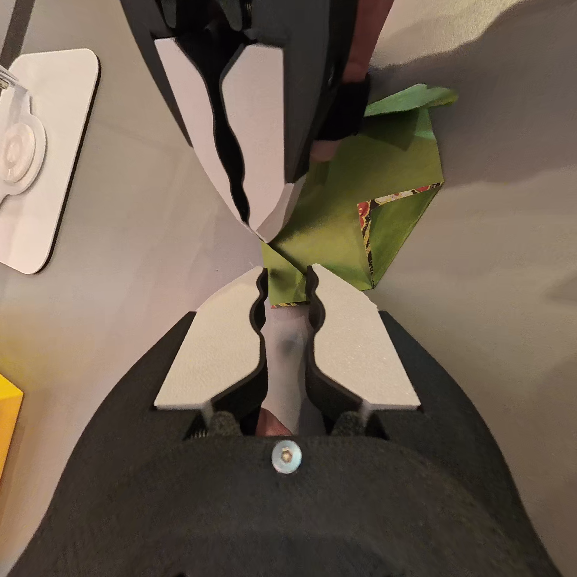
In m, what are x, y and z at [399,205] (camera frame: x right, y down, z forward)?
(0.059, -0.044, 0.129)

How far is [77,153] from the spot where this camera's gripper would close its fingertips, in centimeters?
25.2

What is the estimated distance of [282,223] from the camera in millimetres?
129

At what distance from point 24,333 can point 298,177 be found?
0.312m

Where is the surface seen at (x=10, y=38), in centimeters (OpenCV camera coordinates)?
(-33.8, -30.4, 29.5)

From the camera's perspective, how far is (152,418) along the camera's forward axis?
0.059 meters

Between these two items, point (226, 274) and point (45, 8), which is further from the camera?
point (45, 8)

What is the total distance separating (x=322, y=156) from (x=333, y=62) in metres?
0.055

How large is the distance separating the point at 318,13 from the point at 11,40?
1.571 ft

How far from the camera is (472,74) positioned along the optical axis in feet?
0.412

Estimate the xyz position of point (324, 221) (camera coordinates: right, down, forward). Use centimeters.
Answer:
(2.1, -4.0, 14.5)

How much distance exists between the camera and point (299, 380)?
5.67 inches

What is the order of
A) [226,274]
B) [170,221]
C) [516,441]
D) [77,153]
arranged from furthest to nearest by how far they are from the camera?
1. [77,153]
2. [170,221]
3. [226,274]
4. [516,441]

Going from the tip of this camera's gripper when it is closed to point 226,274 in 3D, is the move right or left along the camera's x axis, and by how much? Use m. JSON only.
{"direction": "left", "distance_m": 0.043}

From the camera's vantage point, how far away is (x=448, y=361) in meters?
0.120

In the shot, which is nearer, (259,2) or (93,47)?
(259,2)

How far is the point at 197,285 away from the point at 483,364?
0.173 m

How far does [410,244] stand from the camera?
0.130 m

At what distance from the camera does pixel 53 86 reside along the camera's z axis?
0.817 ft

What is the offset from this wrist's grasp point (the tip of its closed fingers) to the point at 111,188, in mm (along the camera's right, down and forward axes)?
(-156, -77, 71)

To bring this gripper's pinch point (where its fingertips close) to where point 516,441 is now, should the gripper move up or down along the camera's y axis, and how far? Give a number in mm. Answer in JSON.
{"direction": "down", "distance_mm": 79}

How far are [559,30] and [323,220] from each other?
0.138m

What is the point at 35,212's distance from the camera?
243 millimetres

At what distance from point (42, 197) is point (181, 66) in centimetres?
25.1

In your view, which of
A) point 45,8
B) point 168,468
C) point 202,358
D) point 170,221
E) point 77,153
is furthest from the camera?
point 45,8

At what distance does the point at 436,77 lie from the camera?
0.431ft

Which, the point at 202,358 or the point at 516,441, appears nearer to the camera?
the point at 202,358
